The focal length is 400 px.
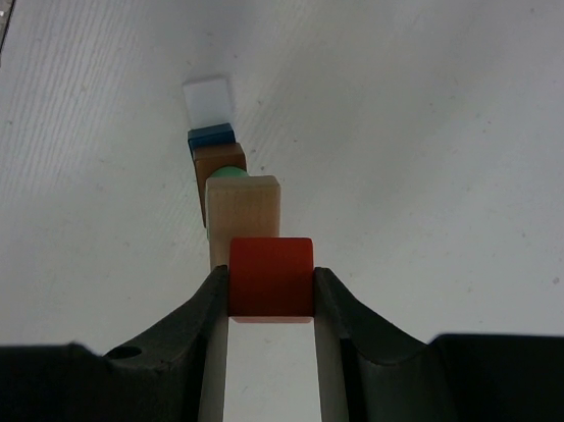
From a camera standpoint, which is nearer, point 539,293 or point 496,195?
point 496,195

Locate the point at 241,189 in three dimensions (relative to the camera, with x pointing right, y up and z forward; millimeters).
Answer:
(-17, 9, 164)

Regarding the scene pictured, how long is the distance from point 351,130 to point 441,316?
0.731 ft

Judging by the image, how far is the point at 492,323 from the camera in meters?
0.43

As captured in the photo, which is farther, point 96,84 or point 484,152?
point 484,152

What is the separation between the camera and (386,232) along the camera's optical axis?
36.1 cm

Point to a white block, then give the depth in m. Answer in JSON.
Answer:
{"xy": [207, 97], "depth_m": 0.283}

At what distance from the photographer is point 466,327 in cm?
42.3

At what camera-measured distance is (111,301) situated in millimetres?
332

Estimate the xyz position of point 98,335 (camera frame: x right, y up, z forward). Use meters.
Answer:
(-0.159, -0.108, 0.342)

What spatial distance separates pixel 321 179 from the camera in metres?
0.33

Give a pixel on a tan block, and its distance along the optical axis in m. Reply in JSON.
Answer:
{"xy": [243, 205], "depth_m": 0.166}

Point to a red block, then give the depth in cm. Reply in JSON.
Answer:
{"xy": [271, 274], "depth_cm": 14.2}

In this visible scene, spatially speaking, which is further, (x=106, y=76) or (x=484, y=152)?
(x=484, y=152)

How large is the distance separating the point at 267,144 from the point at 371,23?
0.12 metres

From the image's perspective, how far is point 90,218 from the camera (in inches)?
11.90

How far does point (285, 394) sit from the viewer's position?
16.08 inches

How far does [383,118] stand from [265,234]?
0.632ft

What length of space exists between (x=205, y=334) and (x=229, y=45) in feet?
0.78

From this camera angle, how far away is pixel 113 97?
0.27 meters
